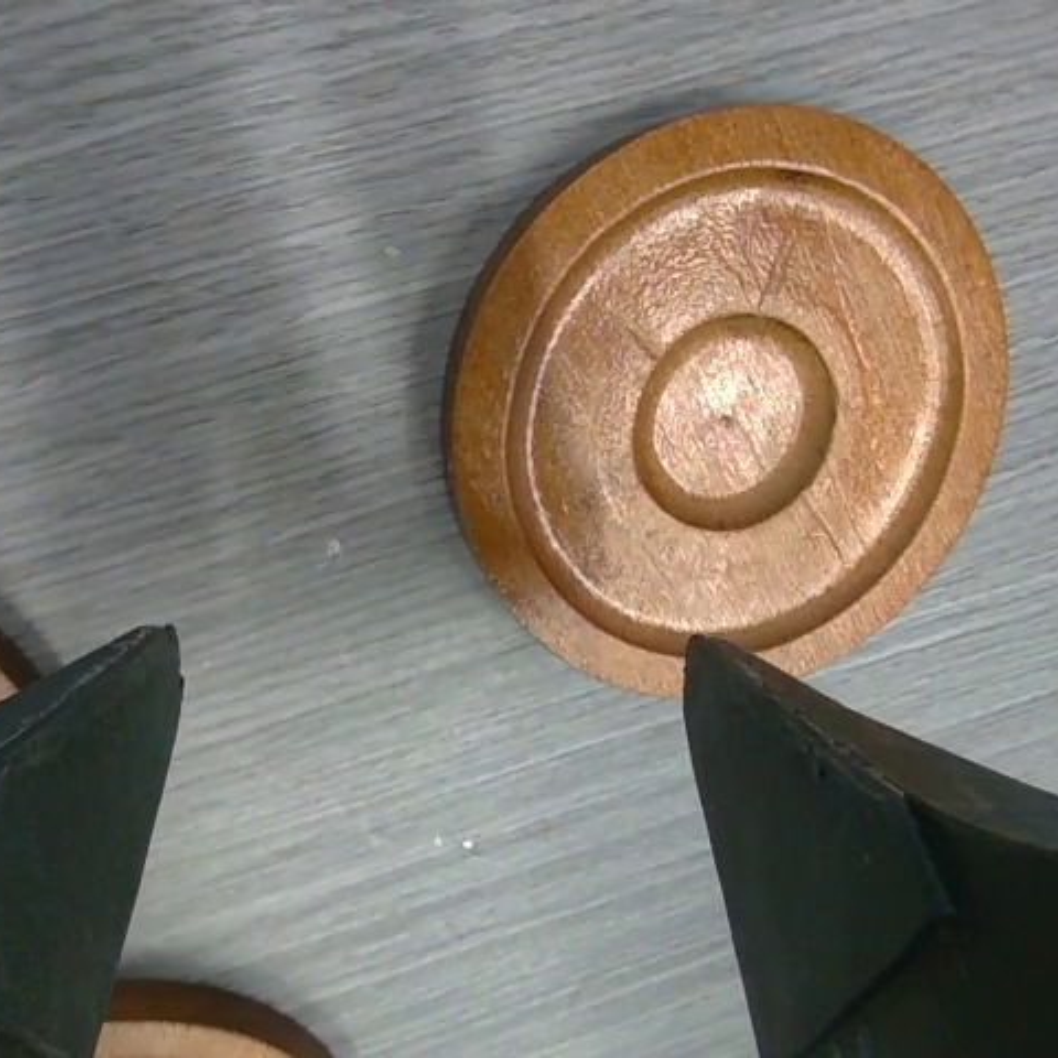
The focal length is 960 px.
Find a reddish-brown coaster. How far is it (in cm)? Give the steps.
Pixel: (728, 384)
Edges: (447, 442), (1006, 352)
Size in the image = √((1006 − 447)² + (442 − 352)²) = 566 px
Real size ≈ 10.9 cm
Depth = focal length × real size ÷ size in the image = 960 × 10.9 ÷ 566 = 18.5 cm
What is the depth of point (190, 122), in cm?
15.1
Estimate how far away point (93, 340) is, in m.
0.158
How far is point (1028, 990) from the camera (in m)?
0.062
